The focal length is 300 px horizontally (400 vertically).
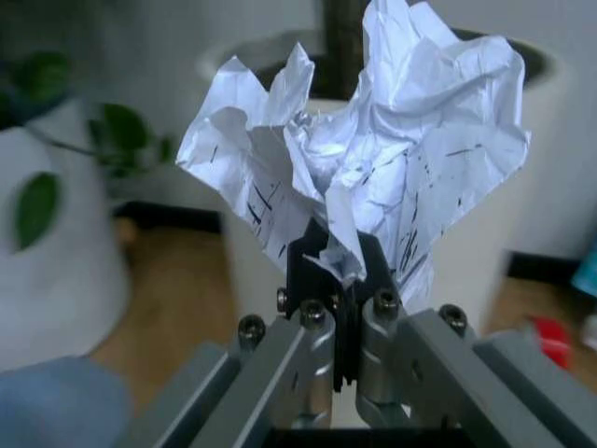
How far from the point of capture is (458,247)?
0.888 feet

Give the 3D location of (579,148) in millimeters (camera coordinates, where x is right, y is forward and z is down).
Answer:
(640, 671, -133)

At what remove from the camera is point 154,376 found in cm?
66.4

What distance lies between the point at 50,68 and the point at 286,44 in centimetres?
37.7

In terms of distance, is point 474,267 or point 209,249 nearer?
point 474,267

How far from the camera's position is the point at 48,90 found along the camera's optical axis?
474 mm

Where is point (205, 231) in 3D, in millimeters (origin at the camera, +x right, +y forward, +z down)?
(-308, 1018, 10)

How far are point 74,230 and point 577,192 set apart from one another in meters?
1.148

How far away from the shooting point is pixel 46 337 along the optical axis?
634 millimetres

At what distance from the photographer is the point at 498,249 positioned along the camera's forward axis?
0.303m

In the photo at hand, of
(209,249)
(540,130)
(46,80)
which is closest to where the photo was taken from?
(540,130)

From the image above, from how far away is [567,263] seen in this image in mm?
773

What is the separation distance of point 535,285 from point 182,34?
106.5 centimetres

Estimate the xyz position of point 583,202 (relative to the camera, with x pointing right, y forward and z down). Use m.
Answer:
(0.688, 0.712, -0.045)

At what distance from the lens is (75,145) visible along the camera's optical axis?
617 mm

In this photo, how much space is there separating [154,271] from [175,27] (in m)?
0.518

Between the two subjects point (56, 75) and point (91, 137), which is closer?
point (56, 75)

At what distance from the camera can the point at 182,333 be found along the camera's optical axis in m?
0.739

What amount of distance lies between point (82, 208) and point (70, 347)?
243 millimetres

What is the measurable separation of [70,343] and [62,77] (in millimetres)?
447

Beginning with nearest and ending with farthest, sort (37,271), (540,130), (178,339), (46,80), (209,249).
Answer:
(540,130), (46,80), (37,271), (178,339), (209,249)

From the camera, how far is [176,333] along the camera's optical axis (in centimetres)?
74.0

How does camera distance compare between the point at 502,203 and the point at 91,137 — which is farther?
the point at 91,137
